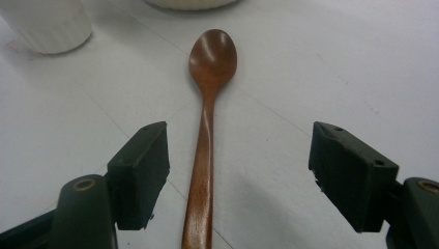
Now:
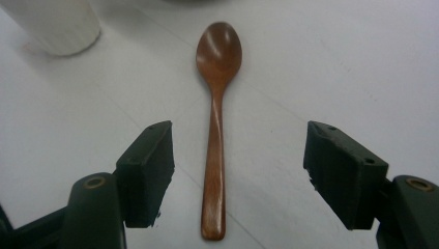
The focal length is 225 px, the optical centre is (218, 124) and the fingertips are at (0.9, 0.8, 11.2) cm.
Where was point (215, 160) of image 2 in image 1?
[203, 168]
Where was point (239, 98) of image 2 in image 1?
[233, 104]
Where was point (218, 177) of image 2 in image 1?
[206, 187]
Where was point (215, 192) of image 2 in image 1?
[201, 204]
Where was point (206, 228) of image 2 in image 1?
[188, 247]
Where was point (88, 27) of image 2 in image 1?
[78, 27]
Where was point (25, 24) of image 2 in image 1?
[9, 16]
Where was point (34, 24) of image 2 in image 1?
[19, 16]
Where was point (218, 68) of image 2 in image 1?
[212, 74]
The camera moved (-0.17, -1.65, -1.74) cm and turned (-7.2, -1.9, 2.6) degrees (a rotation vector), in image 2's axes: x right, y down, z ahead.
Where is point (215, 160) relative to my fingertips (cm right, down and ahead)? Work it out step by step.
Same point in image 1: (203, 168)
Lens distortion: small
With the camera's turn undone = (203, 168) rotated by (7.2, 1.9, -2.6) degrees = (212, 140)
Parallax in y = 140 - 160 = -20 px
Pixels from centre = 140 - 124 = 16 px
Depth = (focal length * move down - pixels from centre * move ahead) / parallax = (225 * (-1.65) - 16 * (-1.74)) / (-20) = (-371.25 - (-27.84)) / (-20) = -343.41 / (-20) = 17.2 cm
Right of the camera = (x - centre x) * depth / focal length = (215 - 218) * 17.2 / 225 = -0.2 cm
Down from the camera = (y - centre y) * depth / focal length = (160 - 124) * 17.2 / 225 = 2.8 cm
From the fingertips = (right, down, depth) - fingertips = (-0.2, 2.8, 17.2) - (0.9, 0.8, 11.2) = (-1.1, 2.0, 6.0) cm
Between the fingers? no
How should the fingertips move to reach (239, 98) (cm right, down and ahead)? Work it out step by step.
Same point in image 1: (233, 104)
Lens distortion: small
With the camera's turn undone = (233, 104) rotated by (7.2, 1.9, -2.6) degrees = (239, 74)
Parallax in y = 74 - 98 = -24 px
Pixels from centre = 74 - 124 = -50 px
Depth = (focal length * move down - pixels from centre * move ahead) / parallax = (225 * (-1.65) - (-50) * (-1.74)) / (-24) = (-371.25 - 87) / (-24) = -458.25 / (-24) = 19.1 cm
Right of the camera = (x - centre x) * depth / focal length = (239 - 218) * 19.1 / 225 = 1.8 cm
Down from the camera = (y - centre y) * depth / focal length = (98 - 124) * 19.1 / 225 = -2.2 cm
From the fingertips = (right, down, depth) - fingertips = (1.8, -2.2, 19.1) - (0.9, 0.8, 11.2) = (0.9, -3.0, 7.9) cm
Between the fingers? no
